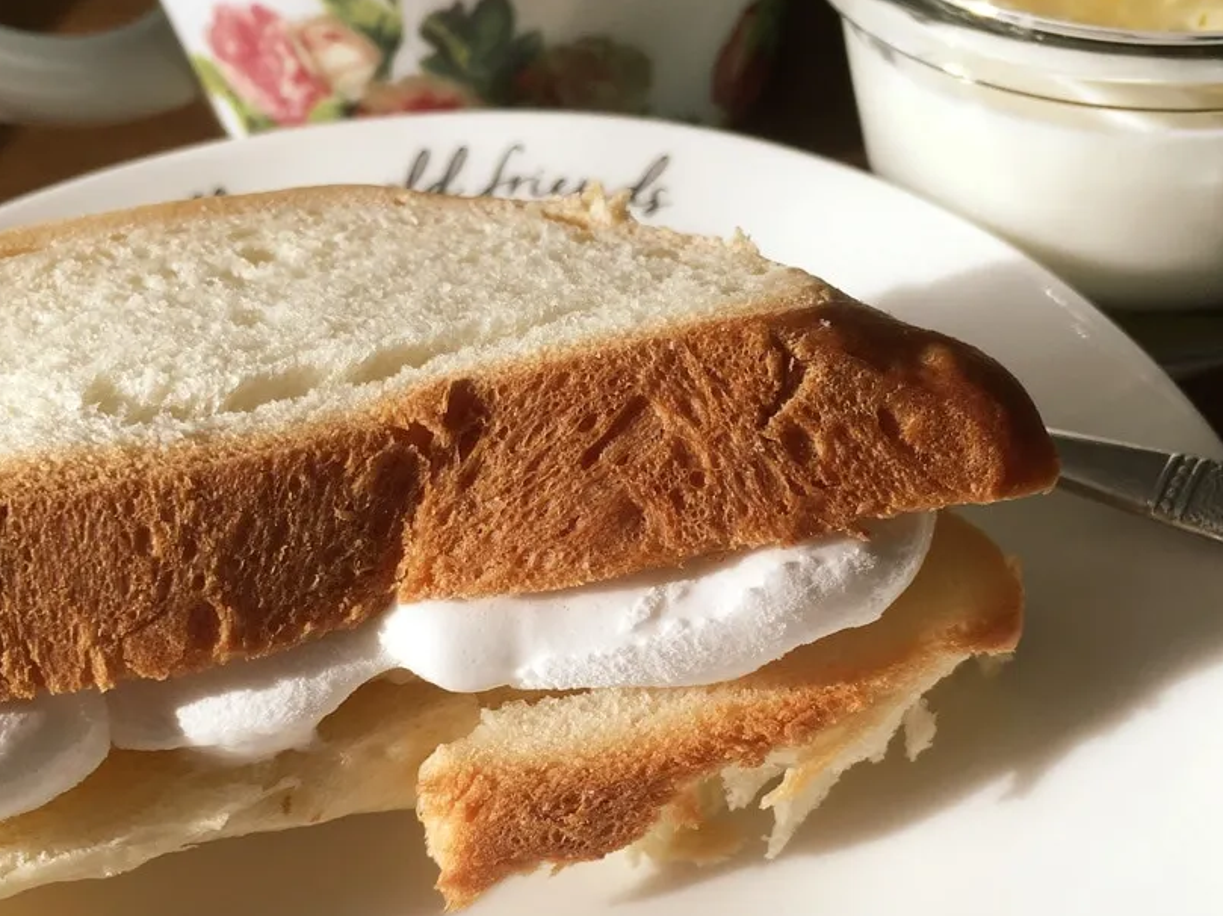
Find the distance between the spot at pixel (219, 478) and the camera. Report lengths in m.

~0.199m

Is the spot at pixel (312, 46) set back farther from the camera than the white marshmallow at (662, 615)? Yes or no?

Yes

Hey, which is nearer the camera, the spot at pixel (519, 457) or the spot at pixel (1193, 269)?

The spot at pixel (519, 457)

